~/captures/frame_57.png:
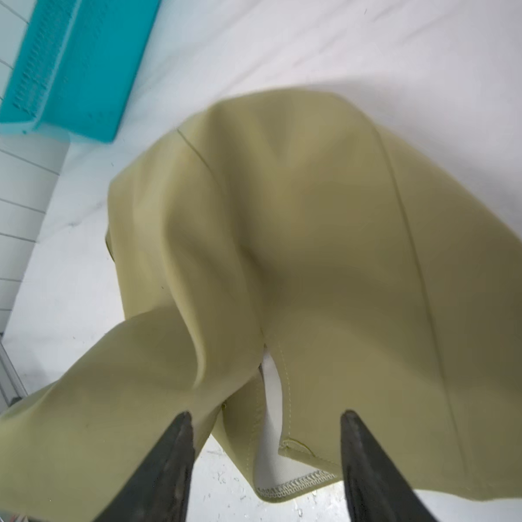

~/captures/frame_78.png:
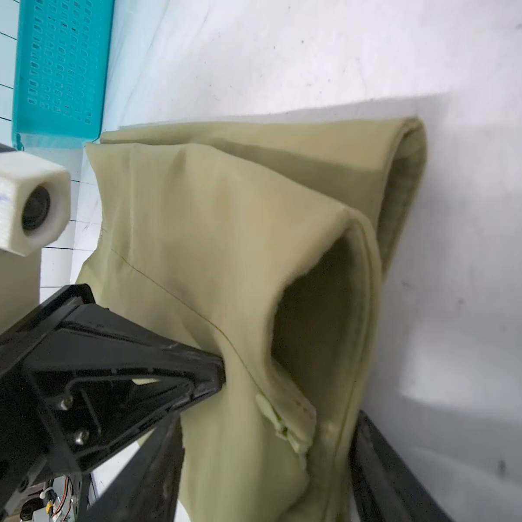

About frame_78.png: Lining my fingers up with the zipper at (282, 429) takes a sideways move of 0.5 cm to the right.
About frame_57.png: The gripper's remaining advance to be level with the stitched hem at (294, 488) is 5.6 cm.
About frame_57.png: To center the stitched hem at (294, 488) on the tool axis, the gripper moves 1.9 cm to the right and 14.1 cm down.
